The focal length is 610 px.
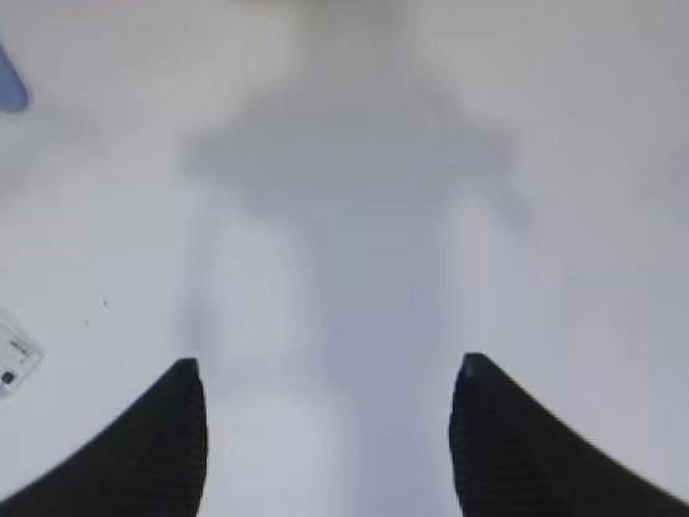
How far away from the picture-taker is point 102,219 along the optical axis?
0.308m

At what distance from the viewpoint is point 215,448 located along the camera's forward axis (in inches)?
12.21

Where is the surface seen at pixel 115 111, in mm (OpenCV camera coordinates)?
(-118, -76, 310)

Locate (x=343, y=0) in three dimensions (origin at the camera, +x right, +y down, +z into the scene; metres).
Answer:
(0.000, -0.135, 0.317)

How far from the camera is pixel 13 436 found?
30.5 cm

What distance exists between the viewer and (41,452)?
30.6 centimetres

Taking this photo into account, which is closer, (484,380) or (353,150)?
(484,380)

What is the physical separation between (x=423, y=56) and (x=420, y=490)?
0.223m

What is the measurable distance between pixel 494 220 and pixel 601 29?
4.54 inches

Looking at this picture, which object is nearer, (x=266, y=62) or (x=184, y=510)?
(x=184, y=510)

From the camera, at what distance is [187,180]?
1.021 ft

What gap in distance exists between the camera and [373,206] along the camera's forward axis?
0.316 meters

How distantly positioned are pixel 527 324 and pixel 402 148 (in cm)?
11.2

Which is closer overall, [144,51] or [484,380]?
[484,380]

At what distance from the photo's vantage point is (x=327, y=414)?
0.313 metres

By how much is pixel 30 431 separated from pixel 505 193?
269 millimetres

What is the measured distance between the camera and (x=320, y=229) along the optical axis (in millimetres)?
314

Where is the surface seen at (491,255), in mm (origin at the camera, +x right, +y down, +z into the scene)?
(76, -2, 318)

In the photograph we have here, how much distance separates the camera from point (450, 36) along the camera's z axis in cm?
31.9

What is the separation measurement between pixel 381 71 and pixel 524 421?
0.256 meters

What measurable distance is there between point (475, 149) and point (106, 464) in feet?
0.892
